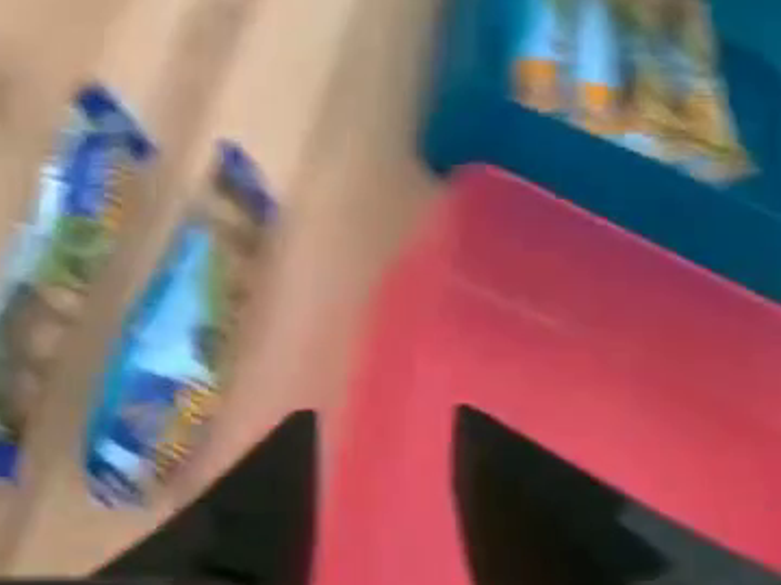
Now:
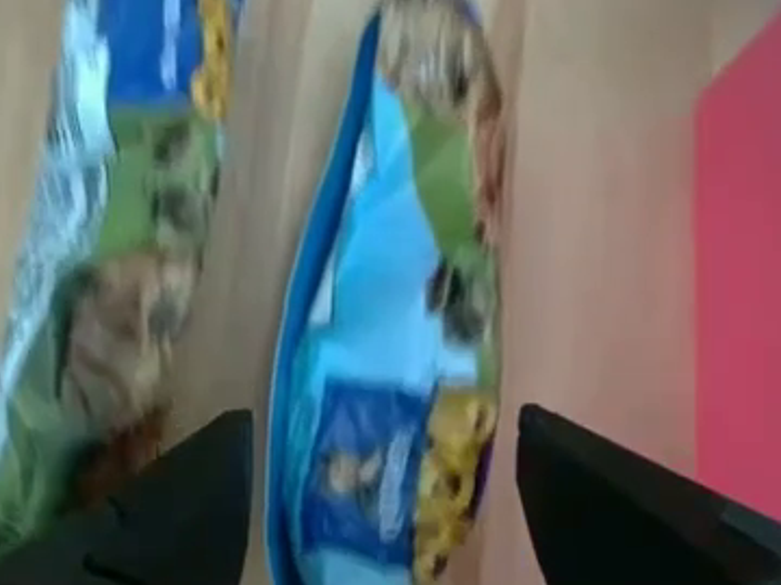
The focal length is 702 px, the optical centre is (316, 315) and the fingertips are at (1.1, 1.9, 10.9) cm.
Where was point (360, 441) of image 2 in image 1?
[139, 398]
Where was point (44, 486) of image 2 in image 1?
out of view
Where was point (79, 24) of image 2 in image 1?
[51, 171]
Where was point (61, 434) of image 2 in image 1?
out of view
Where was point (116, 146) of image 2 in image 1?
[54, 232]
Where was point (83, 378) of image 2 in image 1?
[14, 333]
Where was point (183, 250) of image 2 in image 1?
[77, 287]
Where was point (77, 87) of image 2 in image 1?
[40, 200]
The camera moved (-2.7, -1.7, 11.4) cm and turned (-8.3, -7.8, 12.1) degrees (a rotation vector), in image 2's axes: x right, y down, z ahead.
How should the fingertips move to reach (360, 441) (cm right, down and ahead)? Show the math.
Same point in image 1: (139, 398)
Lens distortion: small
With the camera's turn undone = (139, 398) rotated by (8.3, 7.8, -12.1) degrees = (248, 320)
Parallax in y = 320 - 441 = -121 px
Pixels from centre = 320 - 315 = 5 px
Depth = (focal length * move down - pixels from centre * move ahead) / parallax = (702 * (-1.7) - 5 * 11.4) / (-121) = (-1193.4 - 57) / (-121) = -1250.4 / (-121) = 10.3 cm
Right of the camera = (x - centre x) * depth / focal length = (360 - 316) * 10.3 / 702 = 0.6 cm
Down from the camera = (y - centre y) * depth / focal length = (441 - 315) * 10.3 / 702 = 1.8 cm
From the fingertips = (right, down, depth) - fingertips = (0.6, 1.8, 10.3) - (1.1, 1.9, 10.9) = (-0.5, -0.1, -0.6) cm
Would closing now pinch that exact spot? yes
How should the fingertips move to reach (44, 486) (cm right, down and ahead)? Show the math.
Same point in image 1: out of view, so can't triangulate
Depth ~ 9.4 cm
Right of the camera = (x - centre x) * depth / focal length = (44 - 316) * 9.4 / 702 = -3.6 cm
Down from the camera = (y - centre y) * depth / focal length = (486 - 315) * 9.4 / 702 = 2.3 cm
From the fingertips = (right, down, depth) - fingertips = (-3.6, 2.3, 9.4) - (1.1, 1.9, 10.9) = (-4.7, 0.4, -1.5) cm
Would closing now pinch that exact spot? maybe
